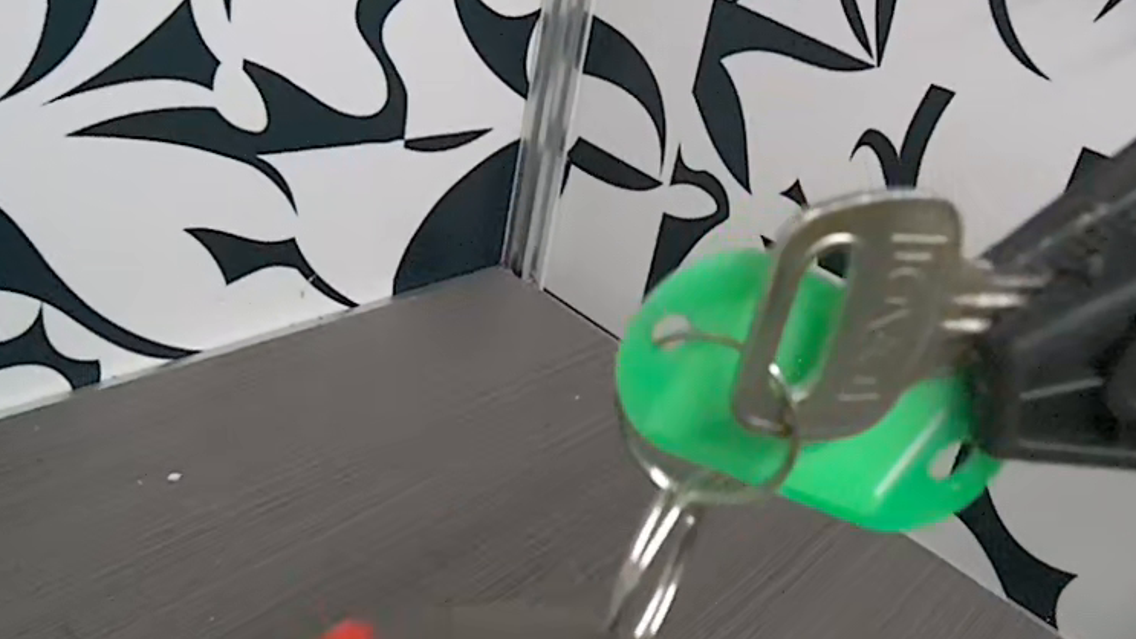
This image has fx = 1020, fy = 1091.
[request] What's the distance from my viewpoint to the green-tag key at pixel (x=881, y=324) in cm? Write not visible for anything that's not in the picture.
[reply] 9.5
